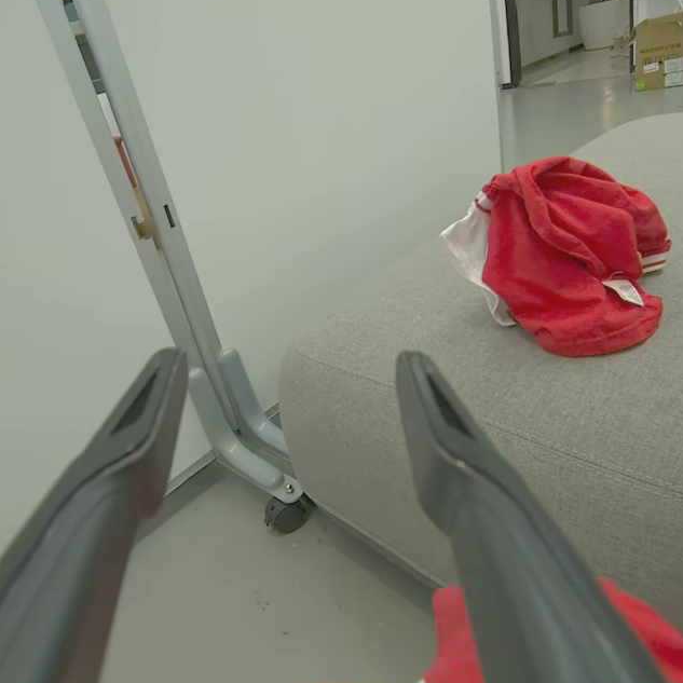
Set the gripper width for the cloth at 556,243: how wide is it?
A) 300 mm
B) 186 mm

B) 186 mm

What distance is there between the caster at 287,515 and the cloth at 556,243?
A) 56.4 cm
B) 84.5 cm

A) 56.4 cm

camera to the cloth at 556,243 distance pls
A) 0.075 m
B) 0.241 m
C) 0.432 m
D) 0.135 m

C) 0.432 m

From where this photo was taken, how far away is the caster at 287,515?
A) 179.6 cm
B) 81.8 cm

B) 81.8 cm

